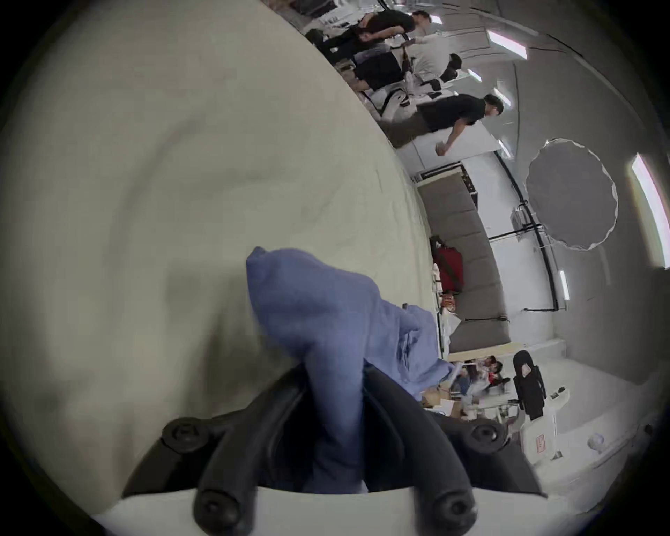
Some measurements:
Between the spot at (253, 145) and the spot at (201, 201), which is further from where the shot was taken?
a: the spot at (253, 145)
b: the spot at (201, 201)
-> a: the spot at (253, 145)
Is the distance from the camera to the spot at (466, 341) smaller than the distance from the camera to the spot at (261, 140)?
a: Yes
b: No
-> b: No
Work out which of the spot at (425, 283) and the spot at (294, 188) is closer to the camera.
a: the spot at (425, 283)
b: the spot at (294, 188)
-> b: the spot at (294, 188)
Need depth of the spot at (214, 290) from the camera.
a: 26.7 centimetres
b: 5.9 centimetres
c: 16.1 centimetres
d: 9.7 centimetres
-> d: 9.7 centimetres
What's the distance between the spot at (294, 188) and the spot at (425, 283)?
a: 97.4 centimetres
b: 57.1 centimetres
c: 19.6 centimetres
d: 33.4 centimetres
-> b: 57.1 centimetres
